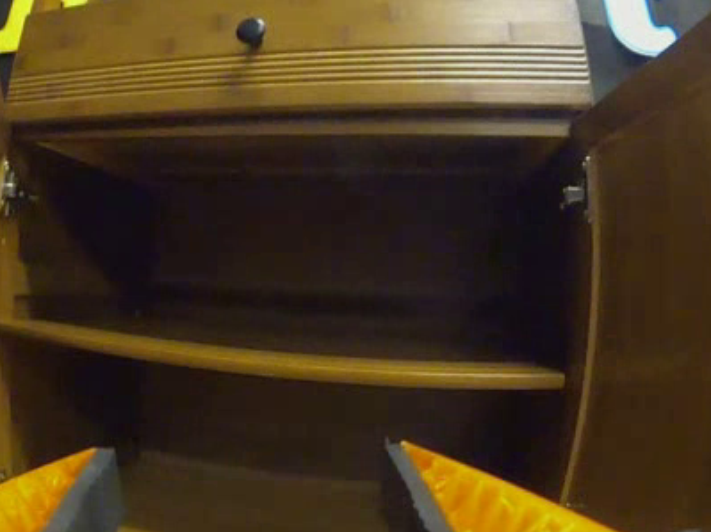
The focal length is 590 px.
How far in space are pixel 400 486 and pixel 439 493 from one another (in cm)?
1.4

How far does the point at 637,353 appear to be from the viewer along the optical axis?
0.331 meters

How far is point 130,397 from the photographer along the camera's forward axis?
810 mm

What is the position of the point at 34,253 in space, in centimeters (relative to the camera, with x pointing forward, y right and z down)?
(54.8, -34.5, -0.7)

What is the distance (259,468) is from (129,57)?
691mm

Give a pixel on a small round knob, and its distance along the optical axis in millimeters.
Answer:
(250, 29), 442 millimeters

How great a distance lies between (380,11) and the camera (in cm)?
45.1

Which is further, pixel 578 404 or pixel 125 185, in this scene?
pixel 125 185

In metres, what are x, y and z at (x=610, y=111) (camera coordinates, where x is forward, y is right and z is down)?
(0.359, 0.183, -0.114)

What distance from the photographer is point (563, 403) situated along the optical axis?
43.8 centimetres

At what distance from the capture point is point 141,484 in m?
0.732

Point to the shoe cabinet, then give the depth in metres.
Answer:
(282,253), 0.802 metres

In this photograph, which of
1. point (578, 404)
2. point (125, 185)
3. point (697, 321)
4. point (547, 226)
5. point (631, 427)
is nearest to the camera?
point (697, 321)

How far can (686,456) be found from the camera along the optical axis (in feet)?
0.830

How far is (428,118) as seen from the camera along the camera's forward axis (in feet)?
1.460

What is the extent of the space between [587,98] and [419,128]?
5.63 inches

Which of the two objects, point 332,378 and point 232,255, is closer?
point 332,378

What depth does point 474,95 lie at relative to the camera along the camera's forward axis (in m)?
0.431

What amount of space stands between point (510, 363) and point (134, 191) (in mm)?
570
